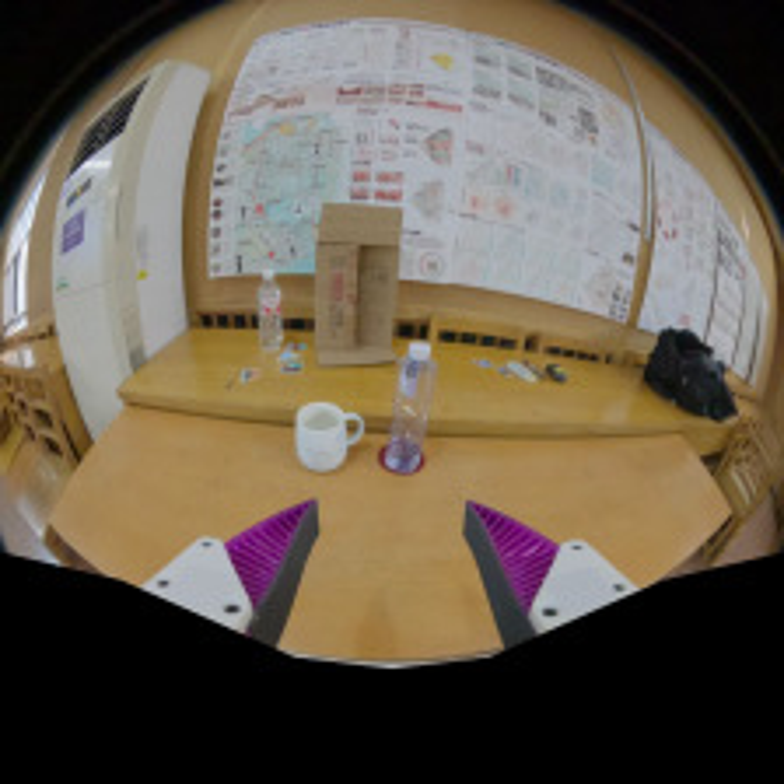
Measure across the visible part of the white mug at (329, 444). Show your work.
Real span ≈ 11.7 cm
Edges: (329, 404), (329, 470)
Span in pixels = 470 − 404 = 66 px
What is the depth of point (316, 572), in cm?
35.3
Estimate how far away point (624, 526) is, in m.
0.43
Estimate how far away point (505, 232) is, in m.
0.86
